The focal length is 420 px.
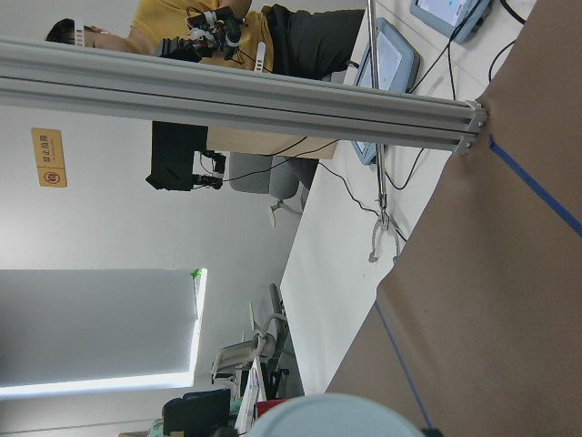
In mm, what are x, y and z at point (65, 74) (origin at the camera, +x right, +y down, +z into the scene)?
(-224, -141, 415)

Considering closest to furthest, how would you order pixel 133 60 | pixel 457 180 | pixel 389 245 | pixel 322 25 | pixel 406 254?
pixel 133 60 < pixel 457 180 < pixel 406 254 < pixel 389 245 < pixel 322 25

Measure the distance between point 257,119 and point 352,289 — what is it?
77.9 cm

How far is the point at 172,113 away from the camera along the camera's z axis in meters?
0.461

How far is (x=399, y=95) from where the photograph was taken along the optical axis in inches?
20.62

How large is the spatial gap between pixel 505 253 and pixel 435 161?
34.6 cm

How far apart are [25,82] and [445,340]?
2.058 feet

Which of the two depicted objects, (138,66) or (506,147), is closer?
(138,66)

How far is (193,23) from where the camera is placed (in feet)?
3.519

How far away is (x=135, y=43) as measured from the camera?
58.92 inches

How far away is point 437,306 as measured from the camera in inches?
25.67

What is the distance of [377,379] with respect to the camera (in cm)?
81.8

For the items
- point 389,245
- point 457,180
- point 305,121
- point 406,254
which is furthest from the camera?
point 389,245

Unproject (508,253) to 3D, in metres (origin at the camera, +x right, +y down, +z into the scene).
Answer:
(0.270, 0.045, 0.524)

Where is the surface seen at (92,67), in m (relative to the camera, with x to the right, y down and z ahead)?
(-0.198, -0.148, 0.417)

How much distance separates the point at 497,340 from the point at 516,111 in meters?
0.288

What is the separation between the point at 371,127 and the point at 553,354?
330 mm

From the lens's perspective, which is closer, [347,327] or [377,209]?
[377,209]

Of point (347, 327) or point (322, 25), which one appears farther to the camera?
point (322, 25)

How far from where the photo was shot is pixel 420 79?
2.924 feet

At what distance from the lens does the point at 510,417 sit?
513mm

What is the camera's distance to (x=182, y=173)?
127.4 centimetres

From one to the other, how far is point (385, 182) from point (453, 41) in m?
0.329
